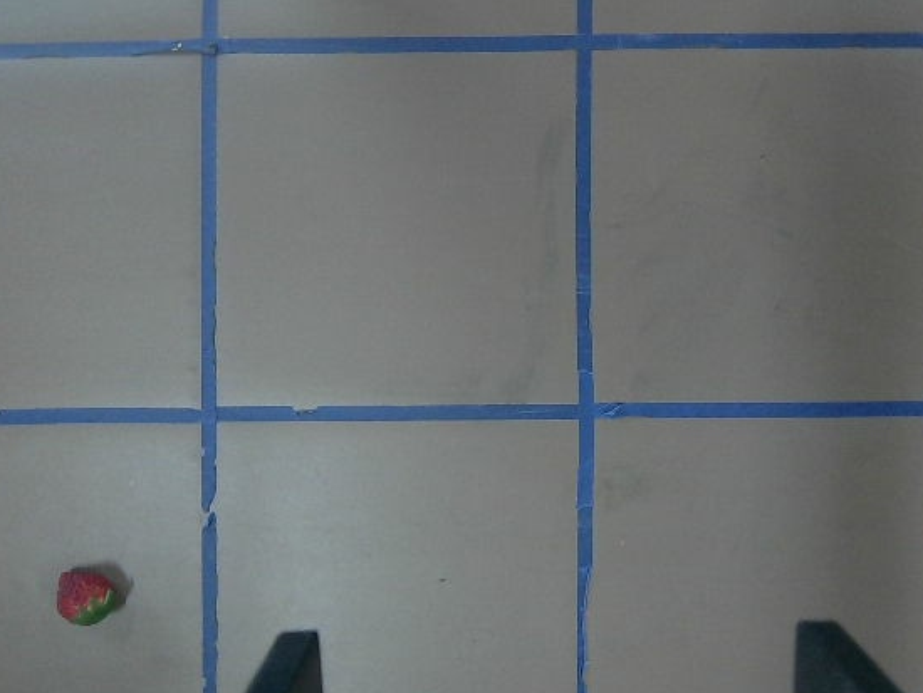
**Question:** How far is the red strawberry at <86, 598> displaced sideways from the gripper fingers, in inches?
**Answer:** 10.6 inches left

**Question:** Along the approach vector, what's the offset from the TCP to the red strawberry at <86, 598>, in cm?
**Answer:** 30.8 centimetres

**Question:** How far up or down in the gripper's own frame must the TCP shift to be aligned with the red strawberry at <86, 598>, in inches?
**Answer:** 4.7 inches down

